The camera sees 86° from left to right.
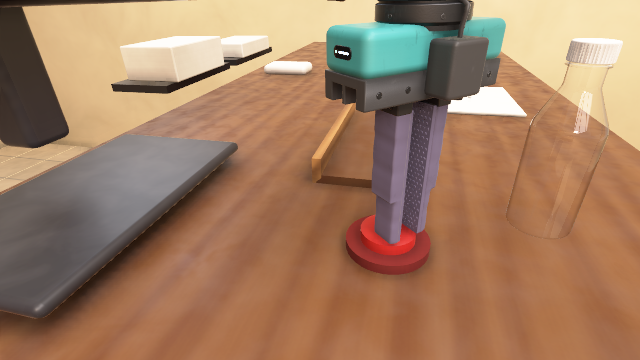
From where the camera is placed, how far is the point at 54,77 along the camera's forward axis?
2620 mm

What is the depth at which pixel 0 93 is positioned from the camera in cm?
33.5

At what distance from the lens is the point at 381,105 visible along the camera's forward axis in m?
0.22

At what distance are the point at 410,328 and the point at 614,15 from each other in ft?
6.96

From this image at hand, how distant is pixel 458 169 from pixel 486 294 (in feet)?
0.76

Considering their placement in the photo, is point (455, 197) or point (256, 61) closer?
point (455, 197)

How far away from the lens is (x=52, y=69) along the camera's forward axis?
2590 millimetres

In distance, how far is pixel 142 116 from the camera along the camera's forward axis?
2.59 m

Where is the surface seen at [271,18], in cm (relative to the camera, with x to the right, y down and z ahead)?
(-28.5, -94.9, 203.4)

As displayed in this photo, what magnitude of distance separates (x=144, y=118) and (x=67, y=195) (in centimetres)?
249.0

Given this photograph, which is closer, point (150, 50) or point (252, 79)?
point (150, 50)

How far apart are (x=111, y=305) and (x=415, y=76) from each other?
0.956 ft

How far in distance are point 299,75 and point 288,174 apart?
2.184ft

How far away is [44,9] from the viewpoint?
2.37 m

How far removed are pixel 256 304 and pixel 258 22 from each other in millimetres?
2090

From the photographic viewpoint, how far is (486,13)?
5.793 feet

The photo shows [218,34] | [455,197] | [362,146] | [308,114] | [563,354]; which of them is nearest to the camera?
[563,354]

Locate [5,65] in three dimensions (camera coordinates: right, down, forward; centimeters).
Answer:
(-29.8, -10.8, 32.7)

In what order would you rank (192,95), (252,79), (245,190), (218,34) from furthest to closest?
(192,95)
(218,34)
(252,79)
(245,190)

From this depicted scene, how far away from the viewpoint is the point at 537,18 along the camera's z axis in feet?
5.66

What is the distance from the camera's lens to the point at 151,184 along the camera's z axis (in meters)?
0.40

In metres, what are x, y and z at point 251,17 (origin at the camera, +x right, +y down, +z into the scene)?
(-0.408, -0.967, 2.060)

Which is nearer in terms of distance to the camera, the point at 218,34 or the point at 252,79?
the point at 252,79
